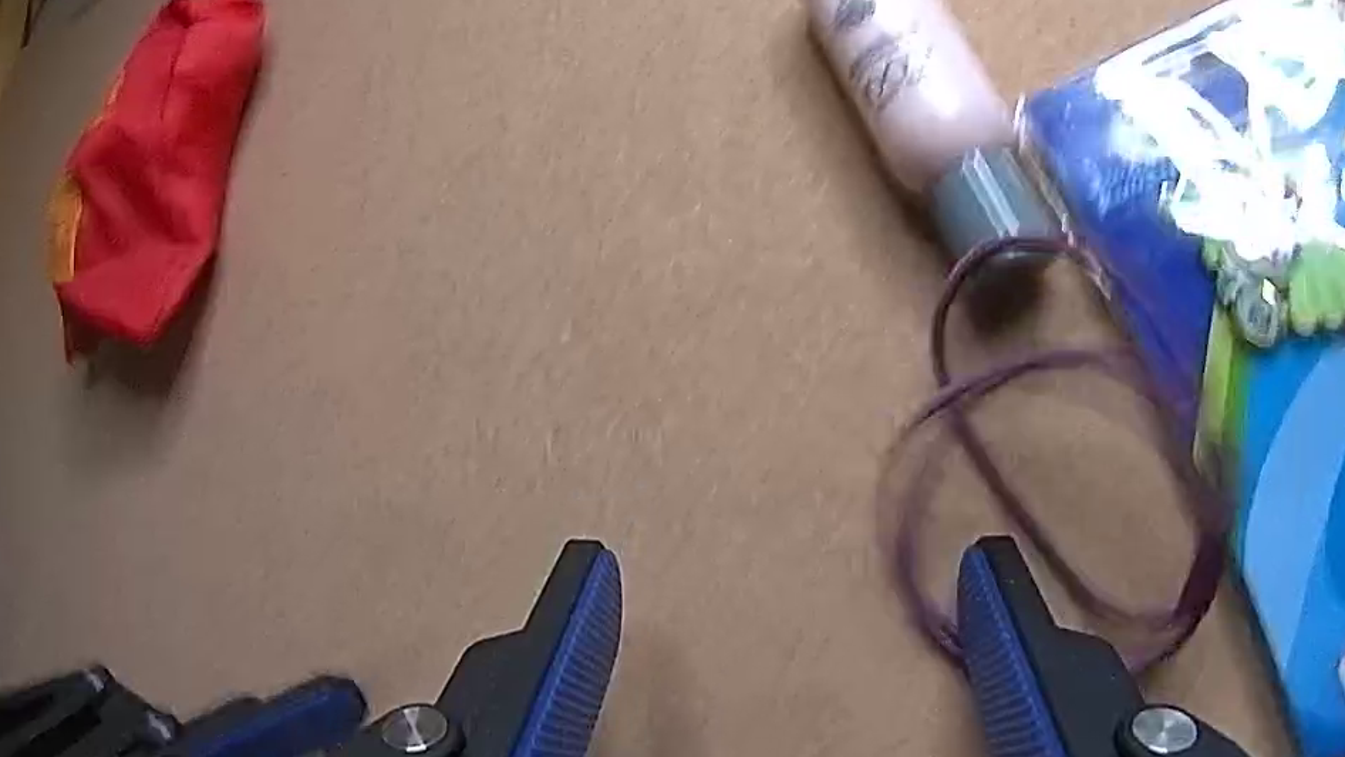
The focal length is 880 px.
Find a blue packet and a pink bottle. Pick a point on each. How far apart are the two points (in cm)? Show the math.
Blue packet: at (1297, 269), depth: about 10.8 cm
Pink bottle: at (934, 115), depth: about 12.6 cm
Difference in the image plane: about 5.5 cm
Depth difference = 12.6 - 10.8 = 1.8 cm
Total distance = sqrt(difference in the image plane^2 + depth difference^2) = sqrt(5.5^2 + 1.8^2) = 5.8 cm
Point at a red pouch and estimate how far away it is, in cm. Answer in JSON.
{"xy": [137, 205], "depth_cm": 21.1}
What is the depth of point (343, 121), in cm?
22.0
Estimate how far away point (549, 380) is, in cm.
16.7
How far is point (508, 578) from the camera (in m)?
0.161
